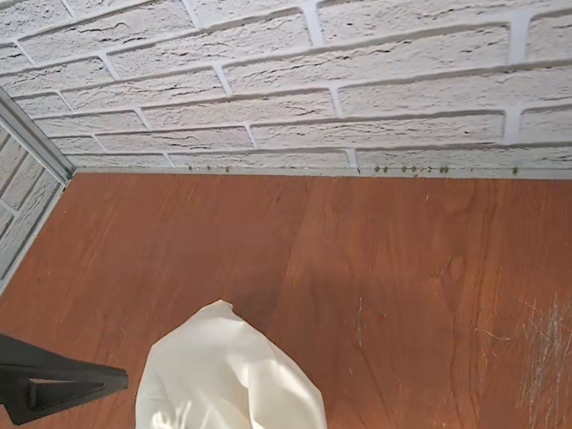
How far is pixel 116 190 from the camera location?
29.36 inches

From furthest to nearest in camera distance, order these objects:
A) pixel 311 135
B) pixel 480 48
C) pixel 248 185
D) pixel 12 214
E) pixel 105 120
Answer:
pixel 12 214
pixel 105 120
pixel 248 185
pixel 311 135
pixel 480 48

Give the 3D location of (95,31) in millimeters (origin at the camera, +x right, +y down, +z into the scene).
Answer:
(-252, -221, 556)

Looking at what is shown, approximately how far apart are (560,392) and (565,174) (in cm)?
23.2

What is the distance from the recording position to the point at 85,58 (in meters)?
0.597

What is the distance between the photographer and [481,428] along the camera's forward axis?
1.251 ft

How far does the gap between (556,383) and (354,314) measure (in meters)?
0.176

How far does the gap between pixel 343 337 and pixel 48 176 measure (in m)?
0.705

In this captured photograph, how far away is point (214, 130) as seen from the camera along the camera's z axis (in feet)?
2.074

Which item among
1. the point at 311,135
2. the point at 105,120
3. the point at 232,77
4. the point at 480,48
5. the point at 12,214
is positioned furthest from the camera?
the point at 12,214

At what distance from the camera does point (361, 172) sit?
0.611 metres

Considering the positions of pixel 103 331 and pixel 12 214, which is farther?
pixel 12 214

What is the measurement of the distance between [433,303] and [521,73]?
0.214m

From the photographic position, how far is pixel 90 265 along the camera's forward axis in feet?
2.171

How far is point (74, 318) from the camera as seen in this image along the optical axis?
0.604 metres

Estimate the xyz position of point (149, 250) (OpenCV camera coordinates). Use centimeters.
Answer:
(-21.2, 5.1, 63.5)

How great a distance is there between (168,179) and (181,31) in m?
0.250

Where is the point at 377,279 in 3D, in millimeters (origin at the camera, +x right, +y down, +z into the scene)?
(95, 68, 493)

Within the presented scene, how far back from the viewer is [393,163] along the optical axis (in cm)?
58.3

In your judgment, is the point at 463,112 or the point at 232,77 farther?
the point at 232,77

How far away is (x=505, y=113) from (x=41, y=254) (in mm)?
713

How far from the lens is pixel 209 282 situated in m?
0.563

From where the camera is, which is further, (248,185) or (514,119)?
(248,185)
